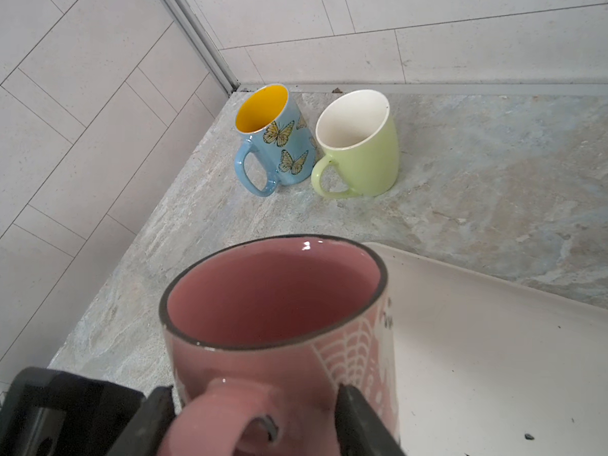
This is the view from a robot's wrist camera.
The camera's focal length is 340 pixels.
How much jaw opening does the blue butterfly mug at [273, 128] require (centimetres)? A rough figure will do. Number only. 10
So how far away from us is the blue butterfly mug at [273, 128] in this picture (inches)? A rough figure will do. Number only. 17
